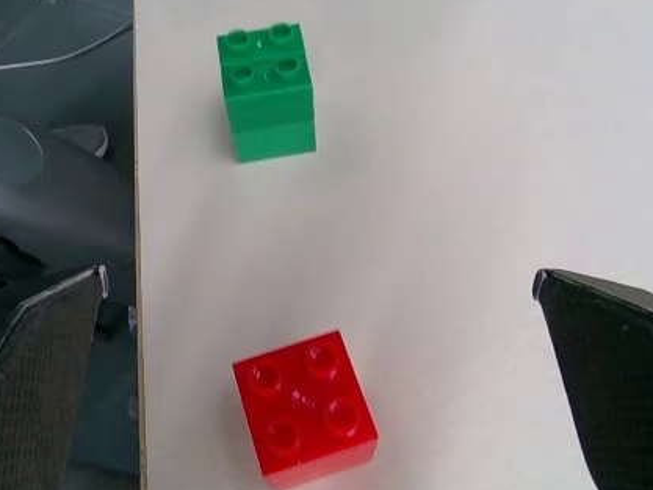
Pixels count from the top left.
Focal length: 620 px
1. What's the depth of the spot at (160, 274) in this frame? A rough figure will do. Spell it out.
Twenty-one centimetres
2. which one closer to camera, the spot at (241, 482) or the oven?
Not found
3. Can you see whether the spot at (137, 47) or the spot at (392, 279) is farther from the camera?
The spot at (137, 47)
